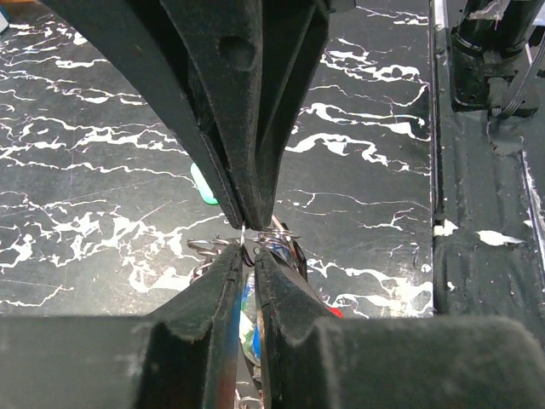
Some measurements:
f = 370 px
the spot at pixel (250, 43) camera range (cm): 7.8
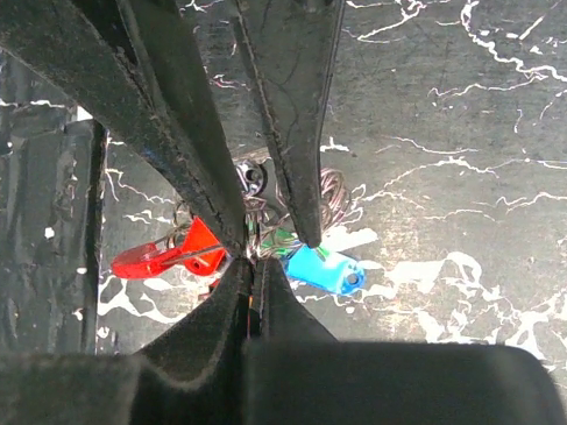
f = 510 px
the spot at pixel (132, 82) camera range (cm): 9.1
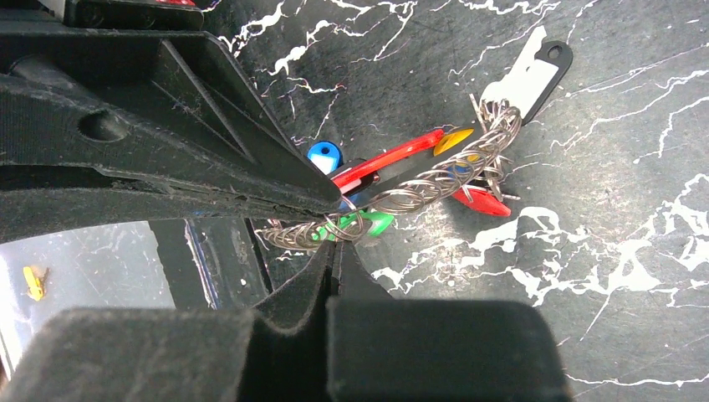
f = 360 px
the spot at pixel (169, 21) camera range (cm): 12.0
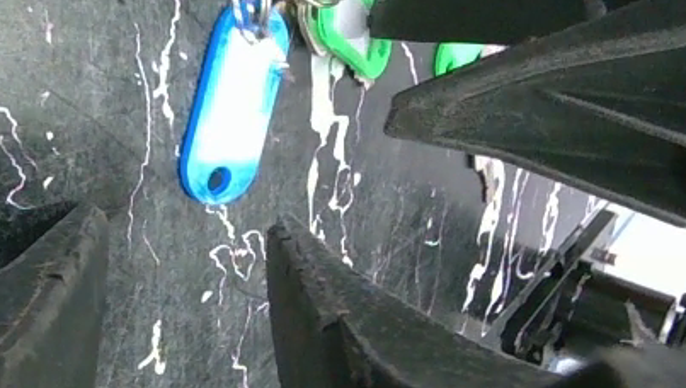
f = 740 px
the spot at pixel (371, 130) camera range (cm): 23.9
